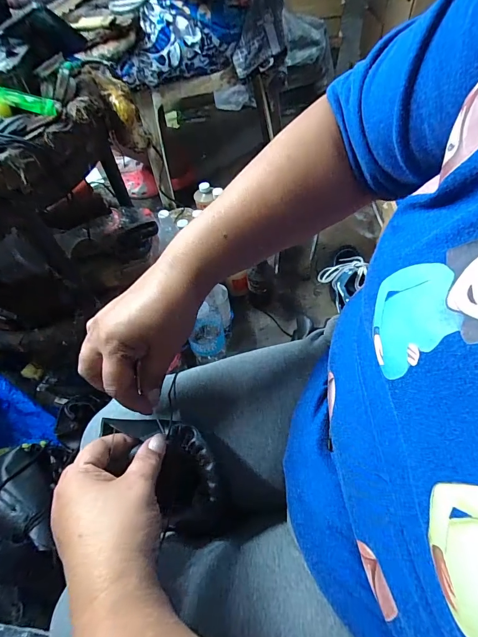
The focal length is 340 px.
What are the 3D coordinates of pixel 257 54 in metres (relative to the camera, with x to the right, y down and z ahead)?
(0.043, -0.642, 0.833)

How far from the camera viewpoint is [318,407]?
0.906 ft

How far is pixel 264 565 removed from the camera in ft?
0.864

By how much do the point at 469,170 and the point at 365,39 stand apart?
1.071 m

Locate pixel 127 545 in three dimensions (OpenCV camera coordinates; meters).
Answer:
(-0.062, 0.127, 0.186)

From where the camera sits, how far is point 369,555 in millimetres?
192

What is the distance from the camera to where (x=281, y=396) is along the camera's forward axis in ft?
1.054

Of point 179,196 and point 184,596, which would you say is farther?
point 179,196

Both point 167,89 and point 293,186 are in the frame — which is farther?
point 167,89

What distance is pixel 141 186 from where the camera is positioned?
1.188 m

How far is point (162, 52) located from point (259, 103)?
0.823m

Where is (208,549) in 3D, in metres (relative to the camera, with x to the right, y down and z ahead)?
(-0.026, 0.195, 0.283)

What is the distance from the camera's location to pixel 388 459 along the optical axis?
6.82 inches

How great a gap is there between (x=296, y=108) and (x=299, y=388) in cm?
151.8

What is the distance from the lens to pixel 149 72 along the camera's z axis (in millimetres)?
795

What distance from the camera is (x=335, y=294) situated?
2.921 feet

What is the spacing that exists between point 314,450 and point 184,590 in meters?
0.147

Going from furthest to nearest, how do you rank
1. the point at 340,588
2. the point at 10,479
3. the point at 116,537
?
1. the point at 10,479
2. the point at 340,588
3. the point at 116,537

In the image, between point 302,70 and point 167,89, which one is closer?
point 167,89

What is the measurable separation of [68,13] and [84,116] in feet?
2.052

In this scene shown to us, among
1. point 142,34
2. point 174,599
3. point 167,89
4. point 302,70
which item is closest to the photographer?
point 174,599

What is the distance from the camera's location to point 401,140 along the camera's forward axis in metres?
0.222

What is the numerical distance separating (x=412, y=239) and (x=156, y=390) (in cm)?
22.8
